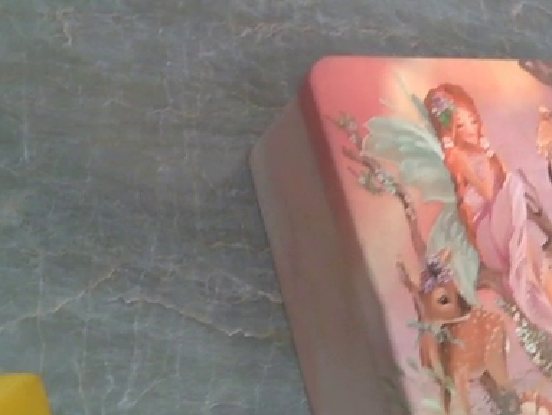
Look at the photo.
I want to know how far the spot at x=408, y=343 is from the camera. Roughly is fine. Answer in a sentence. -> The range from the camera to the spot at x=408, y=343 is 207 millimetres.
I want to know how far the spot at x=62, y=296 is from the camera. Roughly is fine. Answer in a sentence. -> The range from the camera to the spot at x=62, y=296 is 251 millimetres.
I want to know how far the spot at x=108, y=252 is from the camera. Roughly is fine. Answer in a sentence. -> The range from the camera to the spot at x=108, y=252 is 264 millimetres.
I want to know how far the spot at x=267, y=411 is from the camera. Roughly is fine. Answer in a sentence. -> The range from the camera to the spot at x=267, y=411 is 267 millimetres.
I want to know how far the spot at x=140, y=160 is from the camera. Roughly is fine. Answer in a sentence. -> The range from the camera to the spot at x=140, y=160 is 285 millimetres.
